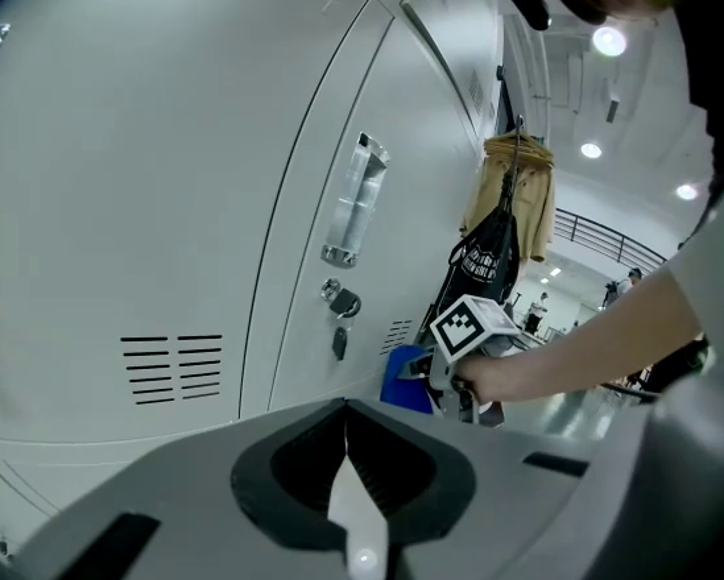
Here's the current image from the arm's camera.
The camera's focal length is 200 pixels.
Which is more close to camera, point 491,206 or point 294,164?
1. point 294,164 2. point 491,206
1

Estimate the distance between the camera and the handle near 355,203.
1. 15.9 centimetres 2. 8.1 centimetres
1

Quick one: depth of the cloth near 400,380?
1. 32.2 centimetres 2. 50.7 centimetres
1

